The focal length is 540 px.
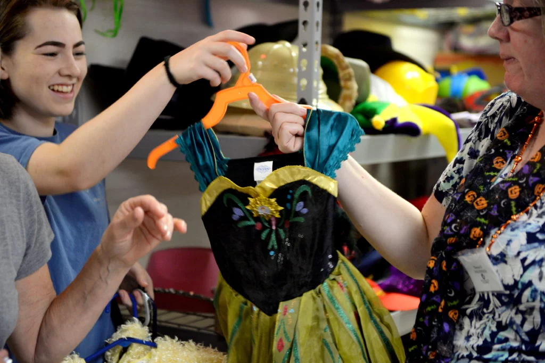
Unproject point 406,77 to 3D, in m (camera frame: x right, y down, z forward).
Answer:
(0.42, -0.32, 1.68)

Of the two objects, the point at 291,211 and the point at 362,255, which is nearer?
the point at 291,211

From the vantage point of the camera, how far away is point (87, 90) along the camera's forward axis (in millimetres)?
1501

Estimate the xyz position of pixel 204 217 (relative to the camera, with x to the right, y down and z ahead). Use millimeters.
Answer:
(-118, 63, 935)

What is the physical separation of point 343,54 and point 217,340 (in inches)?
39.0

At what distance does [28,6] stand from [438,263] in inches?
32.5

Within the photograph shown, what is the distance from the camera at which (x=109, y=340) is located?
3.14 ft

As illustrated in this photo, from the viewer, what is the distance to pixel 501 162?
819mm

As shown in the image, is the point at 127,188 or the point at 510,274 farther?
the point at 127,188

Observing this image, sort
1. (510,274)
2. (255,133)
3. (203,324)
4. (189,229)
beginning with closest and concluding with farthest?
(510,274) → (255,133) → (203,324) → (189,229)

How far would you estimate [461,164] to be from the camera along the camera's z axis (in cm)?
92

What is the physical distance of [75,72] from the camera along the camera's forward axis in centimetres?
102

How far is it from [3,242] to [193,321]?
2.72ft

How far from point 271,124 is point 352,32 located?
3.31 feet

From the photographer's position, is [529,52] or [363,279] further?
[363,279]

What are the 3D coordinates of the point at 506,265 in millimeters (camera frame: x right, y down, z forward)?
(320, 114, 741)

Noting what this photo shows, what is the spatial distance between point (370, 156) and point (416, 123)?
220 mm

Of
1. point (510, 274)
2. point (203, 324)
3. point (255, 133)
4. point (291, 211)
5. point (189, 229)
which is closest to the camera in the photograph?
point (510, 274)

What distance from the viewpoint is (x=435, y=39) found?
265 centimetres

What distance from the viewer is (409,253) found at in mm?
969

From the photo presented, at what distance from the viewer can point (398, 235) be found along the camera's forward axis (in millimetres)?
960

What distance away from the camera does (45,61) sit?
981 millimetres

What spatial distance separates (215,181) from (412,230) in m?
0.36
